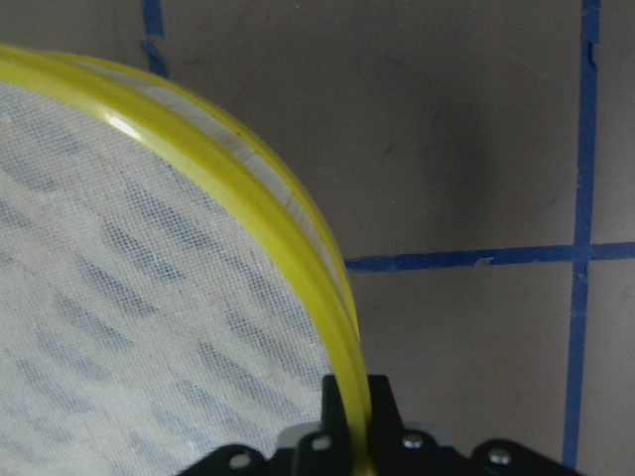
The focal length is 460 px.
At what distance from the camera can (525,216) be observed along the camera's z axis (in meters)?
0.263

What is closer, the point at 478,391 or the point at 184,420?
the point at 184,420

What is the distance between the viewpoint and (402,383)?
28.0cm

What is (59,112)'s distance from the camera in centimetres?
13.9

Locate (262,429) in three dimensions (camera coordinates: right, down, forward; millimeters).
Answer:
(-21, 69, 167)

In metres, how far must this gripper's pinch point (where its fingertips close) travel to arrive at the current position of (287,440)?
0.046

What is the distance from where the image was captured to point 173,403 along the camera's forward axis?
17.3 centimetres

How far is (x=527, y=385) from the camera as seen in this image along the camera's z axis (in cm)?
28.4

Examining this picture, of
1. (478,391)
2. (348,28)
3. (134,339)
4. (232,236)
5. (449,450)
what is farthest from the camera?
(478,391)

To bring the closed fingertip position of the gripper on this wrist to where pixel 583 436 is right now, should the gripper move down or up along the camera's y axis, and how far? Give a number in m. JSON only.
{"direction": "down", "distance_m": 0.068}

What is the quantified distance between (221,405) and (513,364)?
19.1 cm

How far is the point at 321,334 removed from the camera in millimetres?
120

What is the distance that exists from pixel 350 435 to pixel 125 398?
0.314 ft

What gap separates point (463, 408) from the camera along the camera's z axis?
0.285m

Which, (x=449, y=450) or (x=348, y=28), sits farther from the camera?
(x=348, y=28)

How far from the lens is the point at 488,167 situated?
0.258 m

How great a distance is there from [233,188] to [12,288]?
0.111 metres

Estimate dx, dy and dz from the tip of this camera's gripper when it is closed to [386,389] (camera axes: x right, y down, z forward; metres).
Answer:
(0.009, -0.010, -0.015)

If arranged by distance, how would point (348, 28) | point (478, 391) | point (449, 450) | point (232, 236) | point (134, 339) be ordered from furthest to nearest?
point (478, 391) > point (348, 28) > point (134, 339) > point (232, 236) > point (449, 450)

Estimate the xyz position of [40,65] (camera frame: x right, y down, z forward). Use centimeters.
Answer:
(-6.4, -4.0, 10.5)

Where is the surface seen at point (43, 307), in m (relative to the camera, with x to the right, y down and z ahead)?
(-0.100, 0.025, 0.167)

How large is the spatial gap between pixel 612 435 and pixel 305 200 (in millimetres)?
282

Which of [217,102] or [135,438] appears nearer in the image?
[135,438]

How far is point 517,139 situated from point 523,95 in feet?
0.077

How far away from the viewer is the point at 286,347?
15.3 cm

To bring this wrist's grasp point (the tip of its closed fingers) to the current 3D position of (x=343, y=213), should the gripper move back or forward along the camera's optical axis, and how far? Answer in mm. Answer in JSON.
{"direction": "forward", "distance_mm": 100}

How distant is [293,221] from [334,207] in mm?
147
